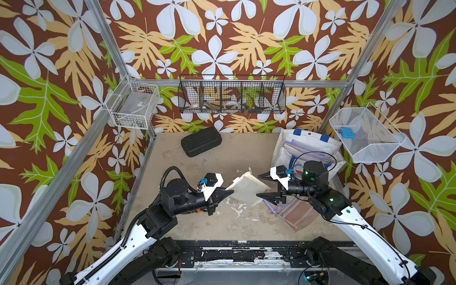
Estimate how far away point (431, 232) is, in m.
0.565
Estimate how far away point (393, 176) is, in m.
0.703
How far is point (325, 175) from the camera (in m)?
0.514
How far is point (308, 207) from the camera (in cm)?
88.3
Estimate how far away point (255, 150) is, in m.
1.151
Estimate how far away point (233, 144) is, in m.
1.202
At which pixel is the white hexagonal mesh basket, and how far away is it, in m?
(375, 140), 0.787 m
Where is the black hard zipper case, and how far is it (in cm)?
(210, 137), 114.3 cm
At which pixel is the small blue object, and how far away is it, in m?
(346, 132), 0.873 m
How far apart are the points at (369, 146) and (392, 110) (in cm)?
19.1
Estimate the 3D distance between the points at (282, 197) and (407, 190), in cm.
49.2
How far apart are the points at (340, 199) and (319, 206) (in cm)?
6.6
